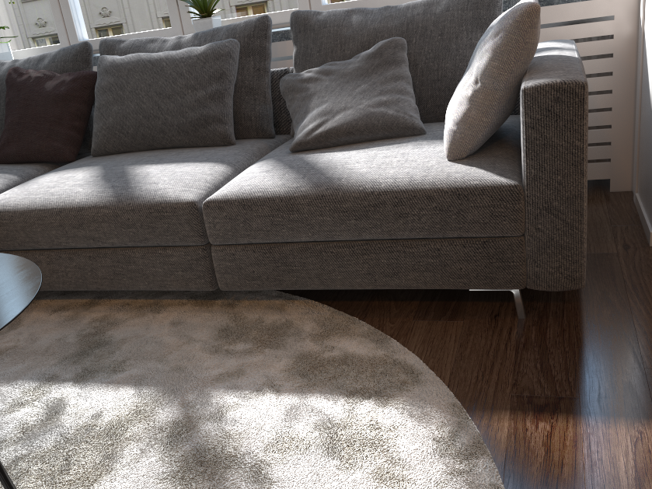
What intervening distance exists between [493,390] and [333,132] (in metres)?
1.08

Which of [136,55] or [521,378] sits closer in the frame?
[521,378]

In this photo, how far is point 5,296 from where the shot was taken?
133 cm

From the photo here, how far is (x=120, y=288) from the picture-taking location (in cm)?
231

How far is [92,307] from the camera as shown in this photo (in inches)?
96.6

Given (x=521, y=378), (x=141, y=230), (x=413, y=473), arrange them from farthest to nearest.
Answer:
(x=141, y=230) > (x=521, y=378) > (x=413, y=473)

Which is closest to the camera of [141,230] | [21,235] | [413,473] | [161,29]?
[413,473]

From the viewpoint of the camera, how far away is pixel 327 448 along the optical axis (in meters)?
1.49

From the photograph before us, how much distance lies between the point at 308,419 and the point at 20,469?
68cm

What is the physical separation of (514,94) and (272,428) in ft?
3.81

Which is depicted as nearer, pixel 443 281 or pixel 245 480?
pixel 245 480

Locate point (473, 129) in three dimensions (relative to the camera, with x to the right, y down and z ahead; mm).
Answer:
(420, -326, 1985)

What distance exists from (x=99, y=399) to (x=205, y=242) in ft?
1.94

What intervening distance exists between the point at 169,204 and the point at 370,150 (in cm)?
66

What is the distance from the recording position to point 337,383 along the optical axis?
5.72ft

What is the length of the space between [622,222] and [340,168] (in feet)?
3.78

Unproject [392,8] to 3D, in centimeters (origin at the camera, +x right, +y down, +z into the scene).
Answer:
(25, -89, 267)

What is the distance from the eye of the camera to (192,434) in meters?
1.61

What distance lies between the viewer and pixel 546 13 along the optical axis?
2.75 metres

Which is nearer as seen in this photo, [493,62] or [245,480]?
[245,480]

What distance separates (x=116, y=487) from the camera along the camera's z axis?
146 cm

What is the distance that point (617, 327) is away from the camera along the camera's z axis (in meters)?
1.85

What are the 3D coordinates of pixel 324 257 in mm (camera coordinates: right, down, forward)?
(-5, 40, 2043)
